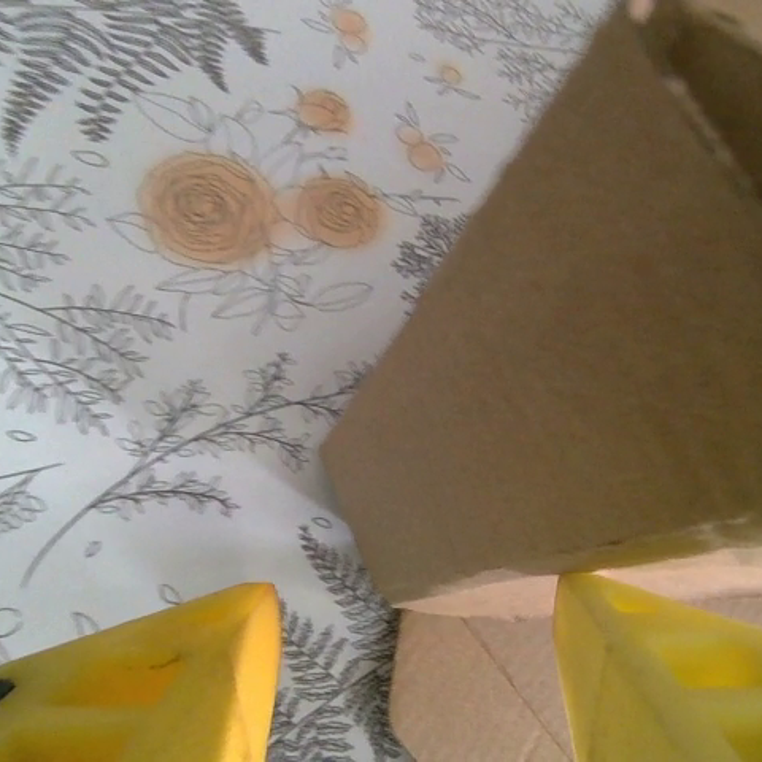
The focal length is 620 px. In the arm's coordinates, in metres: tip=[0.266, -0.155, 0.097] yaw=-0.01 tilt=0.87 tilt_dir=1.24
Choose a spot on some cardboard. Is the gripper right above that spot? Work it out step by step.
Cardboard: at (626, 380)
Going straight down, the gripper lands at: (311, 612)
Offset right in the picture ~ 0.007 m
Offset up in the picture ~ 0.022 m
Picture right, in the arm's axes = (cos(yaw), sin(yaw)) = (cos(-0.01), sin(-0.01)) = (1.000, -0.010)
Picture up, in the arm's axes = (-sin(yaw), cos(yaw)) = (0.010, 1.000)
Move = offset right * picture right + offset up * picture up = 0.007 * (1.000, -0.010) + 0.022 * (0.010, 1.000) = (0.007, 0.022) m
New position = tip + move = (0.266, -0.155) + (0.007, 0.022) = (0.273, -0.133) m
Length of the move = sqrt(0.007**2 + 0.022**2) = 0.023 m
Lined up (within 0.02 m)? 0.023 >= 0.02, so no
